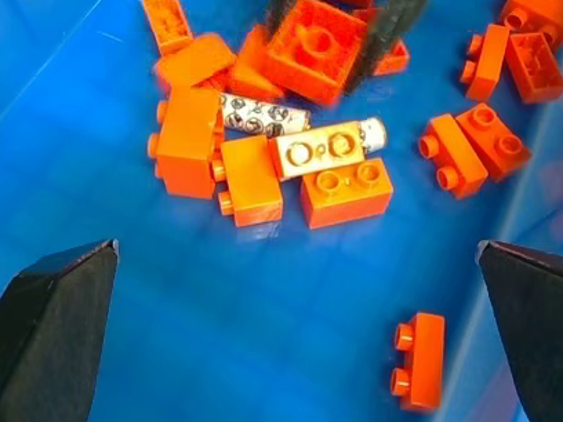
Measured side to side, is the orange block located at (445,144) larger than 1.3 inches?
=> No
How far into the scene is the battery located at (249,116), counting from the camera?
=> Roughly 8 inches.
